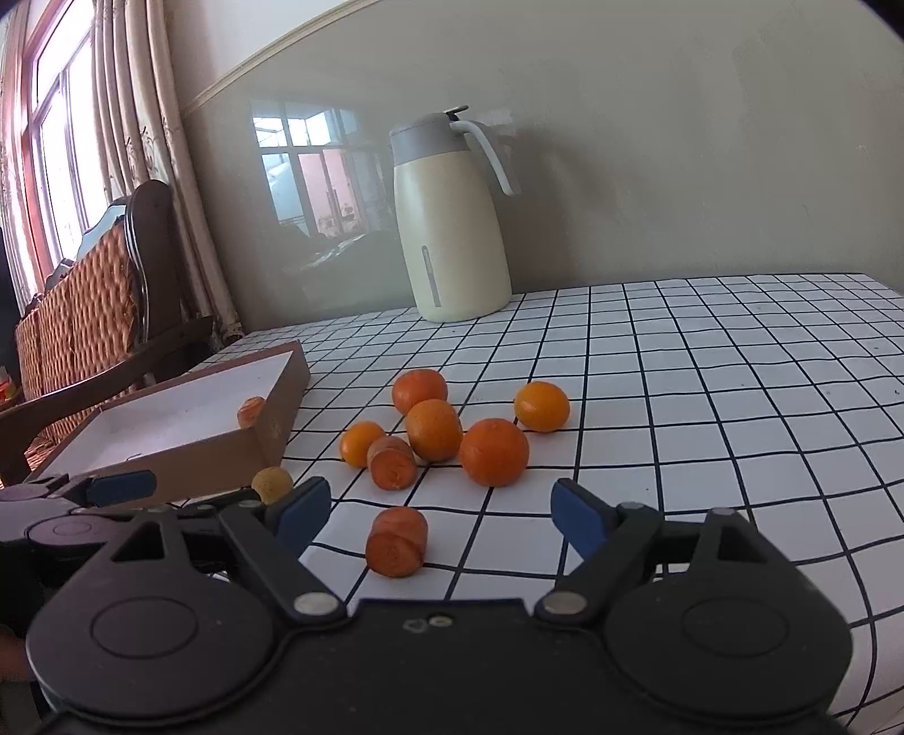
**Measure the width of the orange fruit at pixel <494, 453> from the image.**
1.5 inches

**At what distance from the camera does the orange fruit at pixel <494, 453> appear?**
8.8 inches

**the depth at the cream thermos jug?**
19.4 inches

